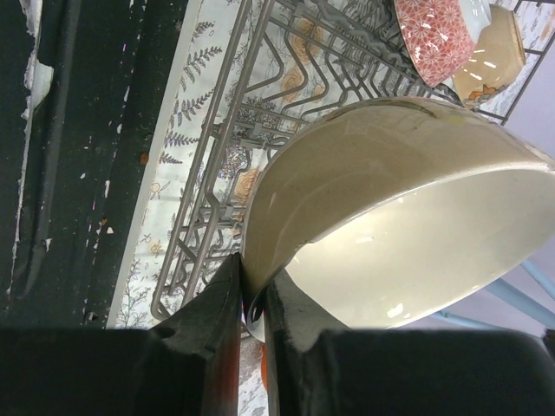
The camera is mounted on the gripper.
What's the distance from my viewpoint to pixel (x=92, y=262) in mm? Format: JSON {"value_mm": 303}
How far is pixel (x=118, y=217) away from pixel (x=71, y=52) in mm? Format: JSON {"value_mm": 129}
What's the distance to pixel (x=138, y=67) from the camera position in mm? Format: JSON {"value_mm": 255}
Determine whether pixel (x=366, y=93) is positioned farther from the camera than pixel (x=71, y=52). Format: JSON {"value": true}
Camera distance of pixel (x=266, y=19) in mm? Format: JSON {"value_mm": 302}
